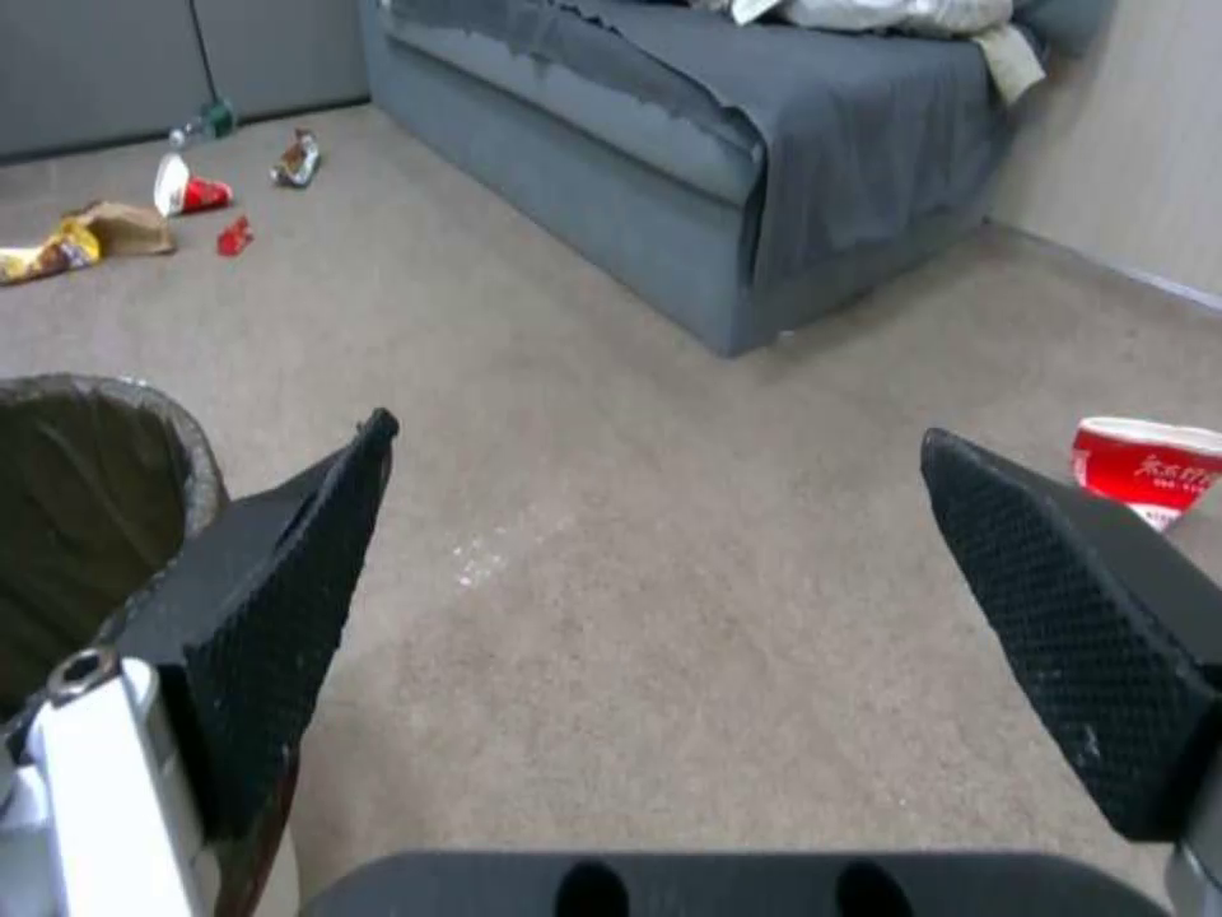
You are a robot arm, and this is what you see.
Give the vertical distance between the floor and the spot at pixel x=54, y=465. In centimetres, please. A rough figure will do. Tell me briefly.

The spot at pixel x=54, y=465 is 21cm above the floor.

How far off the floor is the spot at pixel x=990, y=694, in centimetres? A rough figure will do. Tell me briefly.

The spot at pixel x=990, y=694 is 0cm above the floor.

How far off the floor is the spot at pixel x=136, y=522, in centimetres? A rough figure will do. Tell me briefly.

The spot at pixel x=136, y=522 is 19cm above the floor.

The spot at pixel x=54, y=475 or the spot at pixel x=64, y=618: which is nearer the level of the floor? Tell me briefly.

The one that's lower is the spot at pixel x=64, y=618.

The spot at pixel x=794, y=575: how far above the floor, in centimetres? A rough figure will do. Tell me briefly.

The spot at pixel x=794, y=575 is 0cm above the floor.

